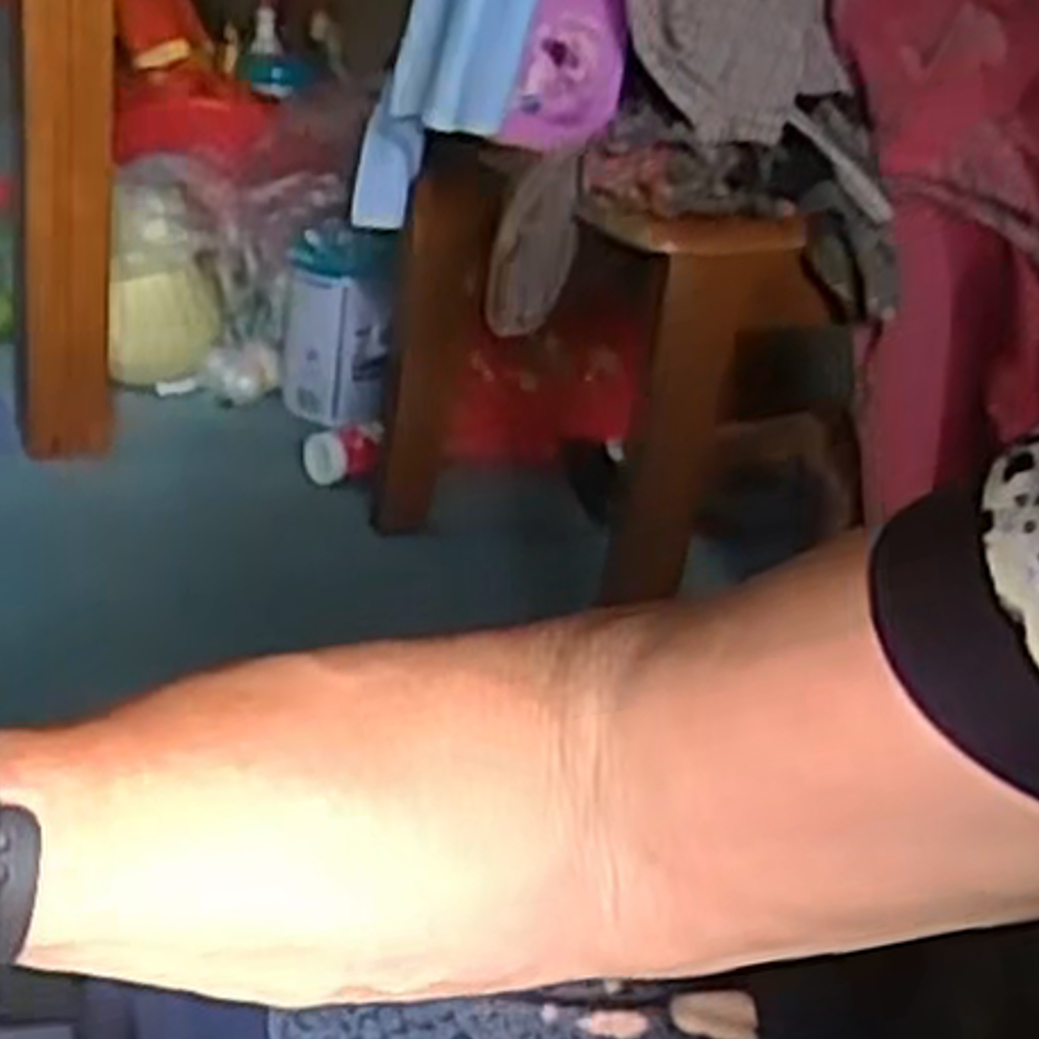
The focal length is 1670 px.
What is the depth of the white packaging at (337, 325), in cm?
181.5
